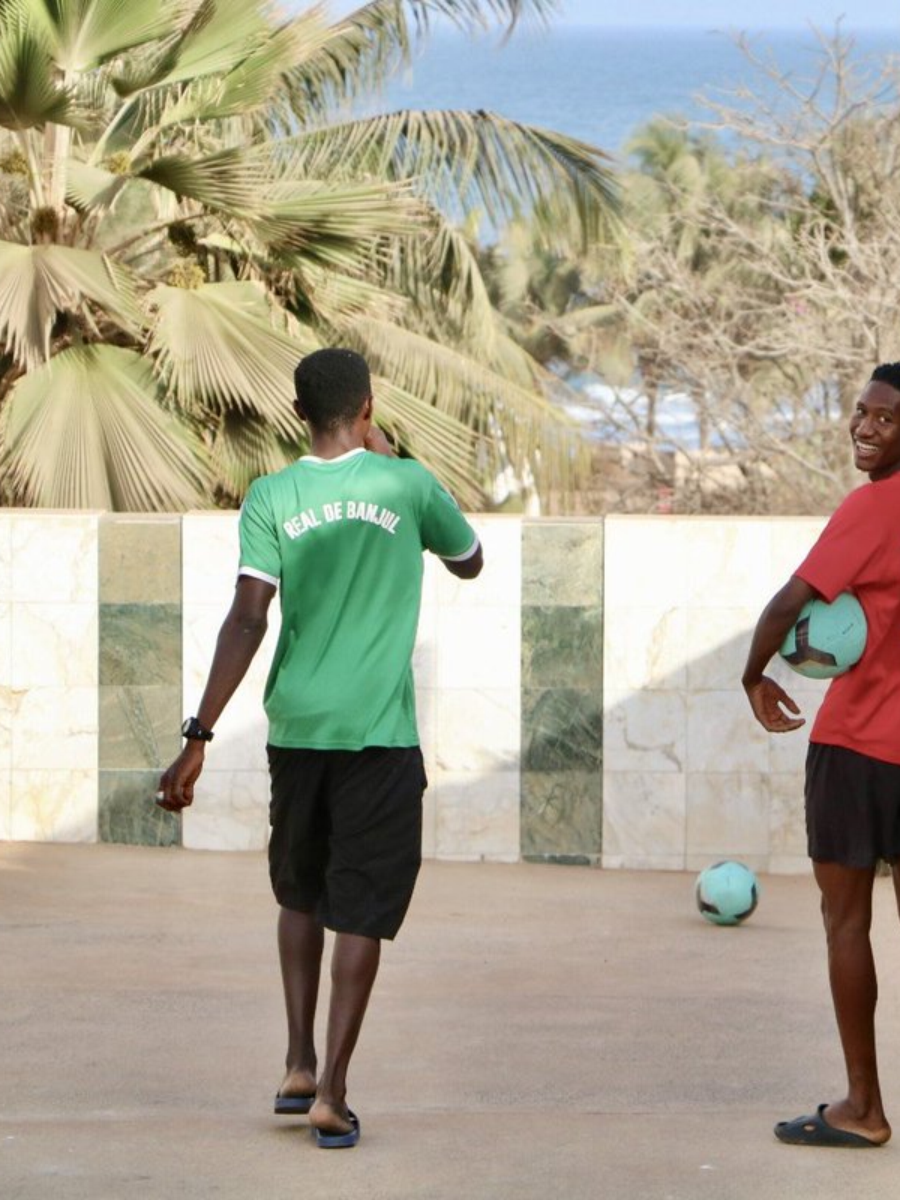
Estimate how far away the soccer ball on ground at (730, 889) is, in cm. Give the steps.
Opposite edges: (726, 860), (726, 925)
Actual size ≈ 26.5 cm
Apparent size = 925 − 860 = 65 px
Focal length ≈ 4710 px
Depth = focal length × actual size ÷ apparent size = 4710 × 26.5 ÷ 65 = 1920.2 cm
